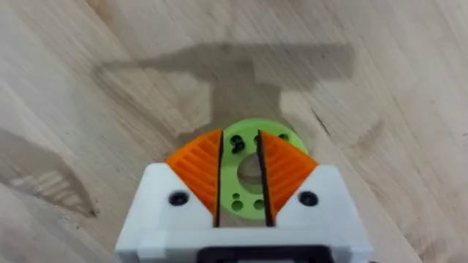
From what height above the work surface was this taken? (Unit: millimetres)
around 227 mm
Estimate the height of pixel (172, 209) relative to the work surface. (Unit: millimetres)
around 129 mm
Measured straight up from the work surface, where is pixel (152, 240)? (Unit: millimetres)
around 147 mm
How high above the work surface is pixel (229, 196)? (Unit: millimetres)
around 49 mm
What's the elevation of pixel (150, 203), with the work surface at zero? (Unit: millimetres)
around 126 mm
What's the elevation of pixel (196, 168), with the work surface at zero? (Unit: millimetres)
around 102 mm
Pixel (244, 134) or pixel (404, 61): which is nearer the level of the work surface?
pixel (404, 61)
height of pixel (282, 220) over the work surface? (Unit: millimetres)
around 141 mm
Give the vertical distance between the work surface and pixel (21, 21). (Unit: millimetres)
around 0 mm
